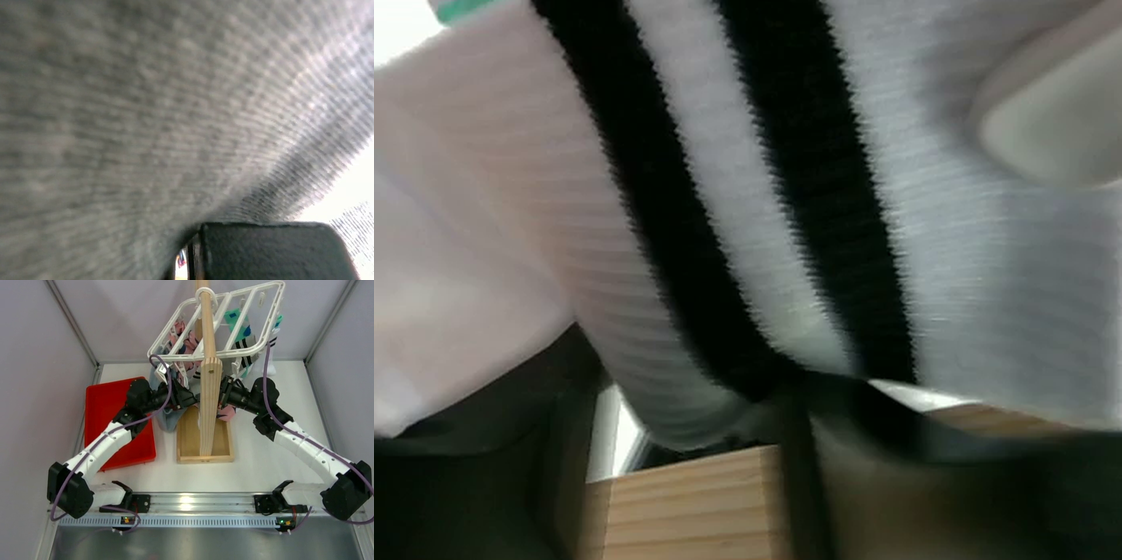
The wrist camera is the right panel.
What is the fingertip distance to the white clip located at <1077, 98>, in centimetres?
9.7 centimetres

